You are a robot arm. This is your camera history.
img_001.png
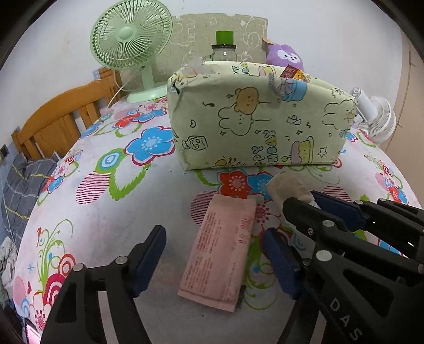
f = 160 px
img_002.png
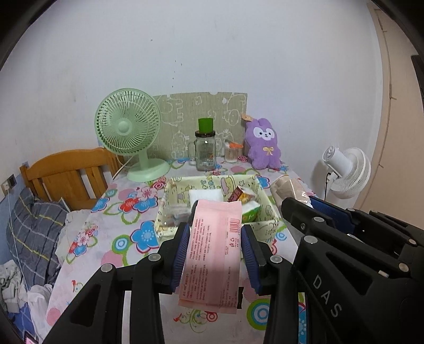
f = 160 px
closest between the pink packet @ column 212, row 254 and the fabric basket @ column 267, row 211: pink packet
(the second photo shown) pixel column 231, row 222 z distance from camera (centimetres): 12.5
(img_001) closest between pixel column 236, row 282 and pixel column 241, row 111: pixel column 236, row 282
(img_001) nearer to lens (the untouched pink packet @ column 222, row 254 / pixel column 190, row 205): untouched pink packet @ column 222, row 254
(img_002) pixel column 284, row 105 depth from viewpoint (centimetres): 62.7
